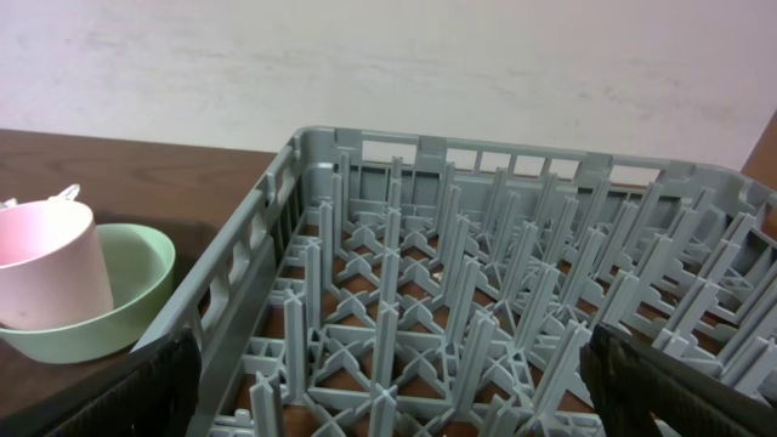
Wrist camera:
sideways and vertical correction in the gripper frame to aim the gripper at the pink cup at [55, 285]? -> 8.0 inches to the left, 2.6 inches down
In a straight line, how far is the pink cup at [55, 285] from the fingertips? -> 9.7 inches
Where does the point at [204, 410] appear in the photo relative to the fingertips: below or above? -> below
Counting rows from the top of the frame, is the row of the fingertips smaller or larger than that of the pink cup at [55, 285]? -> larger
